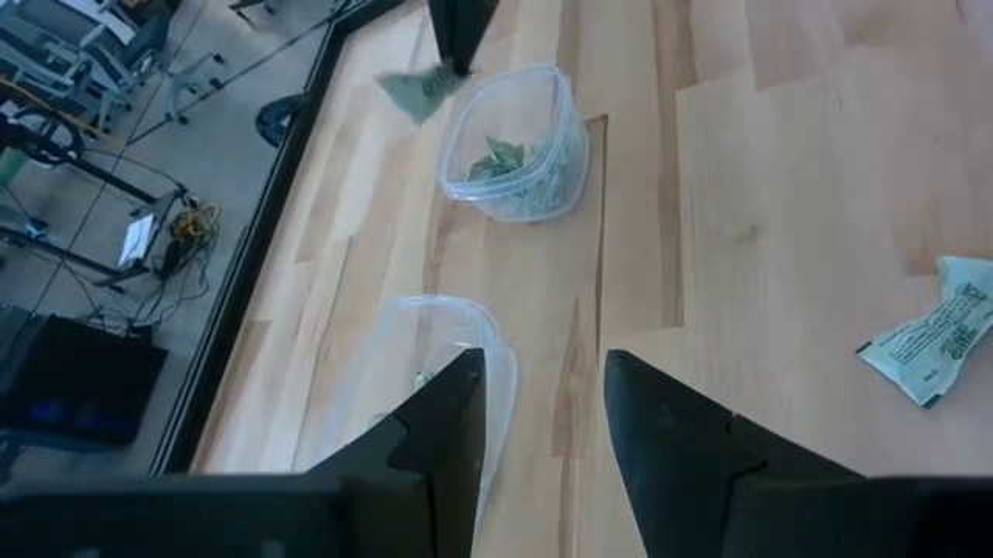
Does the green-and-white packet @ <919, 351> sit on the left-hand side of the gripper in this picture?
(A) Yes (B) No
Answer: B
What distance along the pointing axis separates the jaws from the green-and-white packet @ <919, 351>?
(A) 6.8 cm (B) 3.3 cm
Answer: A
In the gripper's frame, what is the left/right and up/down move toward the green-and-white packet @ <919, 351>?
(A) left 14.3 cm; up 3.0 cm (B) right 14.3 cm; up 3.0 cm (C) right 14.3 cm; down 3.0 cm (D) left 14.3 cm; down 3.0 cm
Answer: C
